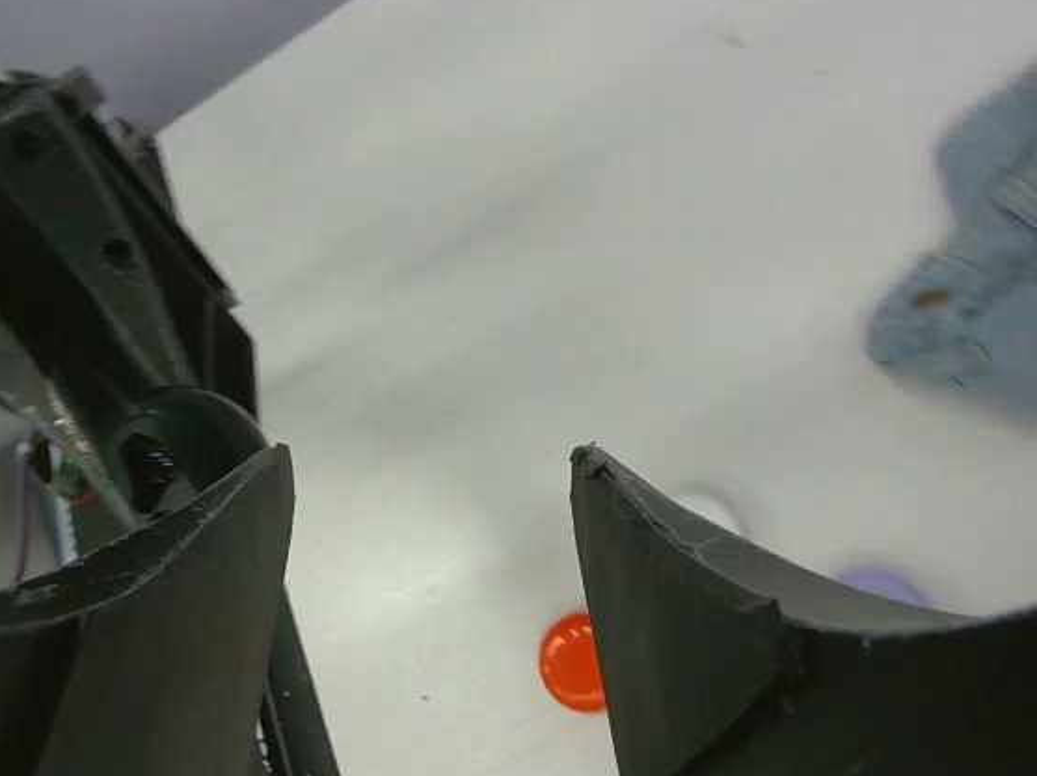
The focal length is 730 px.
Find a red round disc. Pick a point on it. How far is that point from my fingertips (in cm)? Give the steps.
Where the fingertips would meet: pixel (432, 460), depth ≈ 14.9 cm
Red round disc: pixel (572, 674), depth ≈ 37.1 cm
Ahead = object depth − fingertip depth = 37.1 − 14.9 = 22.2 cm
Right of the fingertips ≈ 6.9 cm
Down from the fingertips ≈ 13.5 cm
Total distance = √(ahead² + right² + down²) = √(22.2² + 6.9² + 13.5²) = 26.9 cm
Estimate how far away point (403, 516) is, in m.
0.454
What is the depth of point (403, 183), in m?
0.549
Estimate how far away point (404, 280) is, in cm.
51.7
